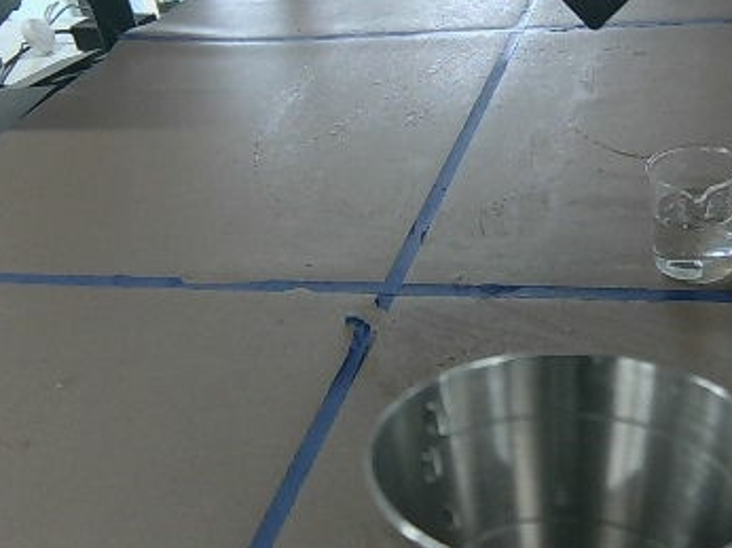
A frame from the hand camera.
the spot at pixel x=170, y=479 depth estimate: 46 centimetres.
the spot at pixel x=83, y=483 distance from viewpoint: 47 centimetres.
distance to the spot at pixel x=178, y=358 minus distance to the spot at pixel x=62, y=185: -21 centimetres.
